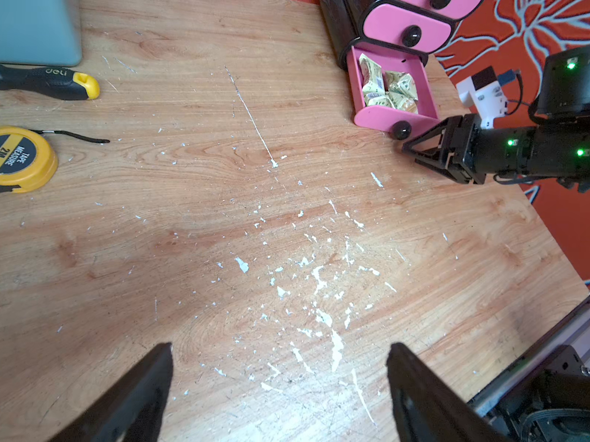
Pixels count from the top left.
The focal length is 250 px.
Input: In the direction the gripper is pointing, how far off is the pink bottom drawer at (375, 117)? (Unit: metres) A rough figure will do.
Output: Still 0.38 metres.
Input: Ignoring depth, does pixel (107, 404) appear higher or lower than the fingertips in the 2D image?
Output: In the 2D image, pixel (107, 404) appears lower than the fingertips.
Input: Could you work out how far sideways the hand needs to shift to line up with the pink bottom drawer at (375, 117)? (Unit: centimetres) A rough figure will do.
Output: Roughly 17 centimetres to the right.
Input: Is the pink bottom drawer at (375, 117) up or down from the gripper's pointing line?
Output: You'd move up.
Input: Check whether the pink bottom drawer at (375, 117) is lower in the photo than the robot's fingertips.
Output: No.
